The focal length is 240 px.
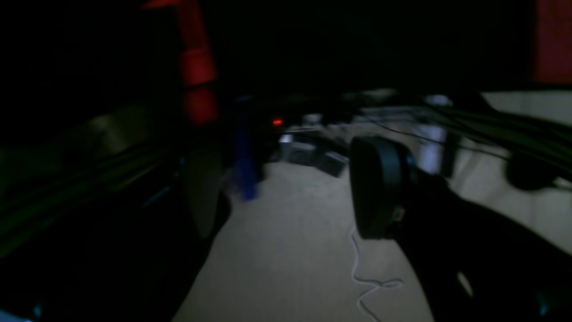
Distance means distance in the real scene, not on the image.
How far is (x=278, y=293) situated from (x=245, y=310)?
0.251m

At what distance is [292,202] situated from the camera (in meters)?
1.101

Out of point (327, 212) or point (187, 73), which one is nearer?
point (187, 73)

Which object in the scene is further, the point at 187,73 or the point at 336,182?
the point at 336,182

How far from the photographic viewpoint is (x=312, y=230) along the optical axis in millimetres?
1129

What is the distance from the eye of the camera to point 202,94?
15.7cm

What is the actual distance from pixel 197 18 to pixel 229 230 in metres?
1.167

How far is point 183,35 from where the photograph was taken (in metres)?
0.159

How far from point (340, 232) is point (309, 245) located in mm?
163

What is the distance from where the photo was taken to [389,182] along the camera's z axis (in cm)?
7.1

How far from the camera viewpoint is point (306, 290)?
125.2 cm

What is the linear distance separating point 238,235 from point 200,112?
1.153m

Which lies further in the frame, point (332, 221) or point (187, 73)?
point (332, 221)

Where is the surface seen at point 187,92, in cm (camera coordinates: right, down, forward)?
(-6.4, -4.4, 15.0)

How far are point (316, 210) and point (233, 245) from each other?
482 mm

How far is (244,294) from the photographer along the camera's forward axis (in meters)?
1.333

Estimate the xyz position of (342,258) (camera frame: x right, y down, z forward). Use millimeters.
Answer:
(251, 449, 1151)

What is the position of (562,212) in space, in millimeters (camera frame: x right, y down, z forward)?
(980, 174, 852)

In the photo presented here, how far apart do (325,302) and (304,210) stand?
0.547m

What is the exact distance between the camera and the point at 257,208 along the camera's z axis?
45.01 inches

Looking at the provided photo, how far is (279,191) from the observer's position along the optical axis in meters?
1.095
